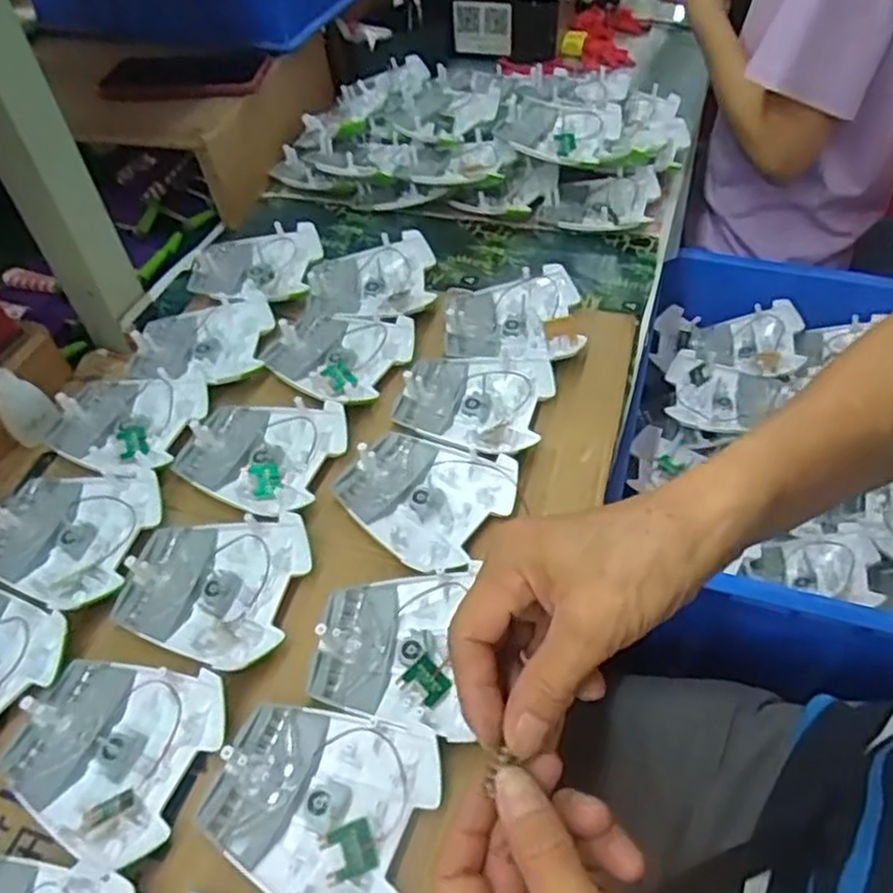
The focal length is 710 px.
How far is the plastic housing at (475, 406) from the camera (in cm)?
52.9
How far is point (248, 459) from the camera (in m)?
0.496
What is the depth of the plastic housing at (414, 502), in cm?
47.9
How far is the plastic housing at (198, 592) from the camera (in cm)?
44.1
